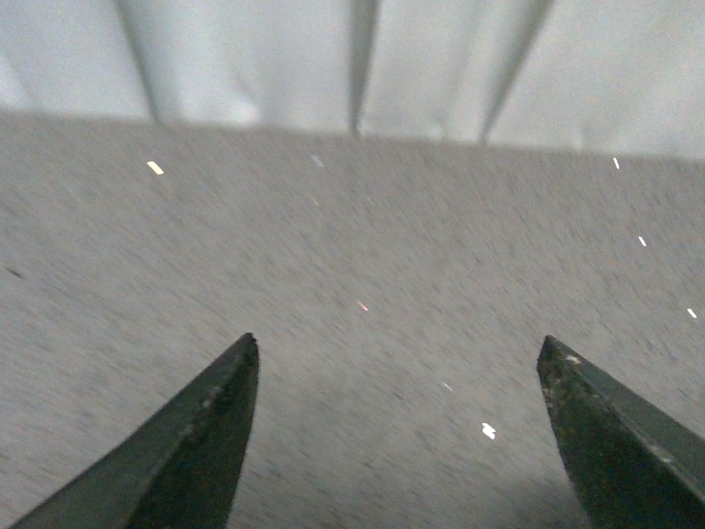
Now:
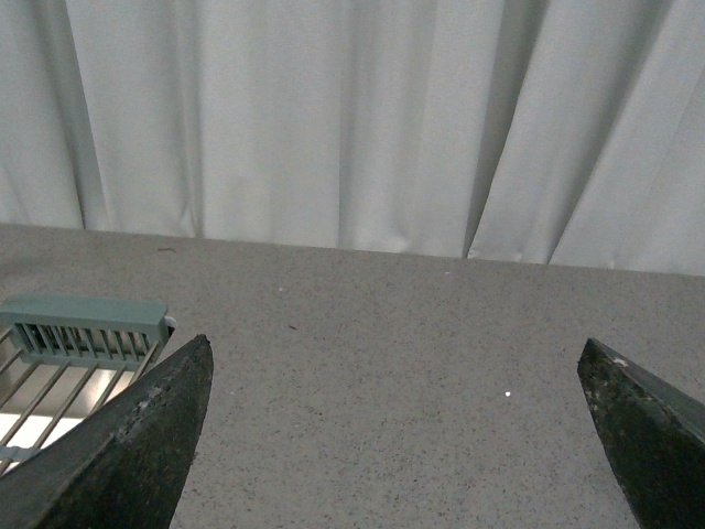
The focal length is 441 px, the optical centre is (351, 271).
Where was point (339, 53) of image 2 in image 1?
out of view
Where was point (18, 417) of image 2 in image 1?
out of view
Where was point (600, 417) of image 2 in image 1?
on the gripper
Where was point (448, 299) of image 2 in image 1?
[305, 209]
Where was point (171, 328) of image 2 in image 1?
out of view
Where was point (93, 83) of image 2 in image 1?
out of view
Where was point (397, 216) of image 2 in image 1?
[229, 63]
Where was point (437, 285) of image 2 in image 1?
[294, 185]
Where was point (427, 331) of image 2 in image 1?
[251, 273]
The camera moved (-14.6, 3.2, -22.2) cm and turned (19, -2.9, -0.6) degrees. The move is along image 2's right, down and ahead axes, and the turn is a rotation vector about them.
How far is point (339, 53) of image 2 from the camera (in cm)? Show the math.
Same point in image 1: out of view, so can't triangulate
Estimated depth ≈ 51.3 cm
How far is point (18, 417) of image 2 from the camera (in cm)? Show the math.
Same point in image 1: out of view, so can't triangulate
Estimated depth ≈ 43.1 cm
